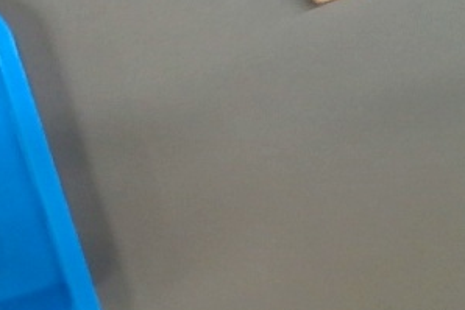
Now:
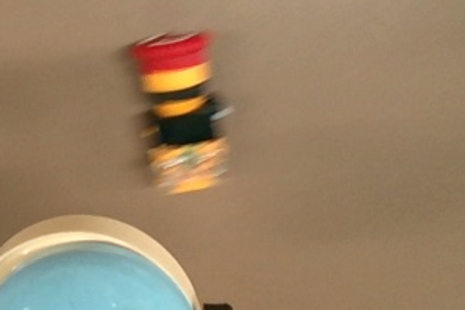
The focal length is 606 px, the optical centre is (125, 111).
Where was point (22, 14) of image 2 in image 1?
out of view
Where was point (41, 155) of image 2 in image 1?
[215, 3]
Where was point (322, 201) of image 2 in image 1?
out of view
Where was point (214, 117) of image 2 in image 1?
out of view
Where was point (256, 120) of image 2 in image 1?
out of view
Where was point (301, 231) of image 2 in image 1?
[447, 21]
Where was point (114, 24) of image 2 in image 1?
out of view
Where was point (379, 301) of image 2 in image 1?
out of view
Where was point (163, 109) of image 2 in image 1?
out of view
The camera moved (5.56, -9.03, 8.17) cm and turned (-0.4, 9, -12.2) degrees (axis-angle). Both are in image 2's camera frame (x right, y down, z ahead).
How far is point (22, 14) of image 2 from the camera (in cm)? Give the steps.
In image 1: out of view, so can't triangulate
Depth by eye ≈ 31.2 cm
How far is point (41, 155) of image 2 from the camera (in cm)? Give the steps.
In image 1: (215, 3)
Lens distortion: small
Corrected for the turn = (215, 3) rotated by (0.4, -9, 12.2) degrees = (141, 11)
Shift in y = 11 - 155 = -144 px
Pixels from centre = 11 - 111 = -100 px
Depth = (focal length × move down - pixels from centre × move ahead) / shift = (606 × (-9.03) - (-100) × 8.17) / (-144) = (-5472.18 - (-817)) / (-144) = -4655.18 / (-144) = 32.3 cm
